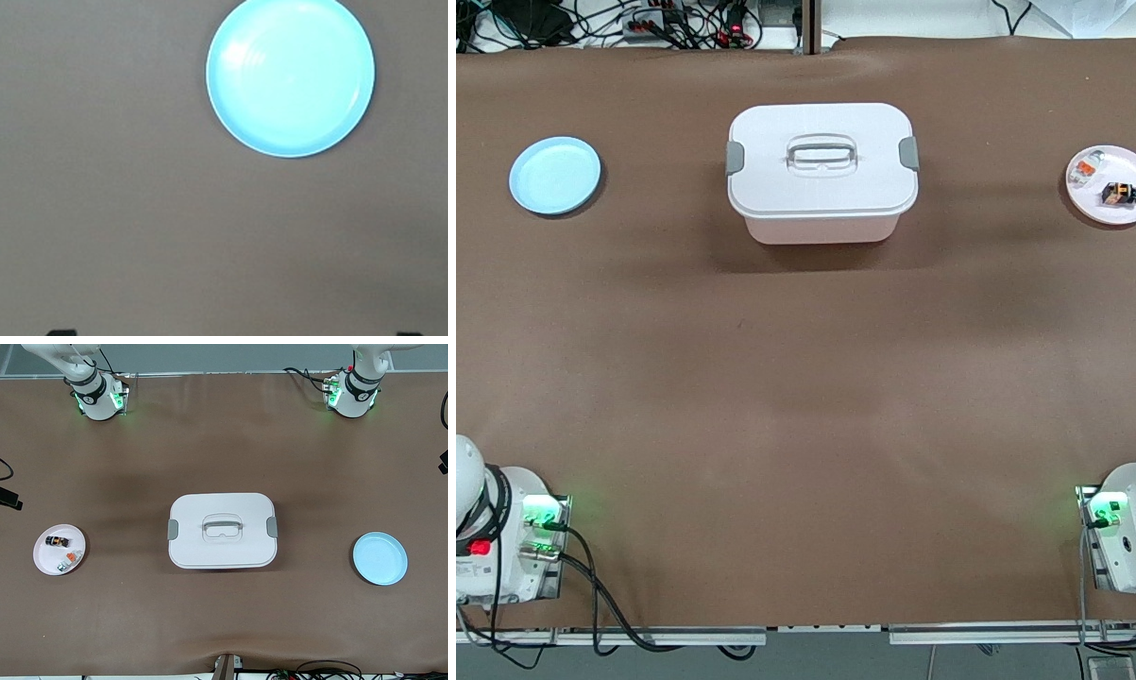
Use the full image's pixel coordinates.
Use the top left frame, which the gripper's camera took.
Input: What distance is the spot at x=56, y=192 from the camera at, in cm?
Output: 65.5 centimeters
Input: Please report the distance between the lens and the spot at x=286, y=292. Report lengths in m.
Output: 0.632 meters
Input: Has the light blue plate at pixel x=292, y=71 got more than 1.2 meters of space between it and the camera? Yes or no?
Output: no
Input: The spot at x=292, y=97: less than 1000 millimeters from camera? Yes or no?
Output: yes
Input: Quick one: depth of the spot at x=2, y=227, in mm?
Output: 669 millimeters
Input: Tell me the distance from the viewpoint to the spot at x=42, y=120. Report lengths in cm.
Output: 64.8 centimeters
